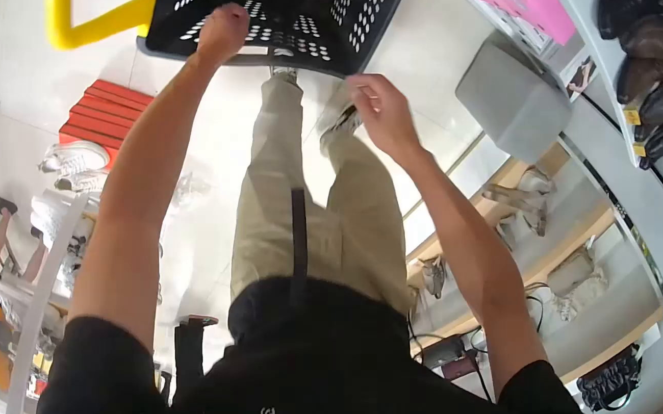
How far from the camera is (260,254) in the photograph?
0.52 metres

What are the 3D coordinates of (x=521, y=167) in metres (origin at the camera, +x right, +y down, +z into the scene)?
(0.853, -0.156, 1.201)

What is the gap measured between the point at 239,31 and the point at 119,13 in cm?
20.1

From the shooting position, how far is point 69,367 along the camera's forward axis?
0.514 ft

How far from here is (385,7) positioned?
1.814 feet

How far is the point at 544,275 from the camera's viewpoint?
1048 mm

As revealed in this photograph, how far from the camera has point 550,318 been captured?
3.516 ft

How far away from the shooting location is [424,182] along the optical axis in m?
0.41

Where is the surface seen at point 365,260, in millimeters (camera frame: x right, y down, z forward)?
(65, 102, 585)

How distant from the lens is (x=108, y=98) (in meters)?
0.91

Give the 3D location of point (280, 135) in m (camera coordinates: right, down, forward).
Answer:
(-0.113, -0.159, 0.678)

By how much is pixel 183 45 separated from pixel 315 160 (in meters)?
0.71

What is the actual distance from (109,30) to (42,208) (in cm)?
93.3

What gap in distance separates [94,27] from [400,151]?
1.392ft

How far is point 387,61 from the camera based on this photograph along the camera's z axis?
1.23m

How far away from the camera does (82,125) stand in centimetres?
77.6
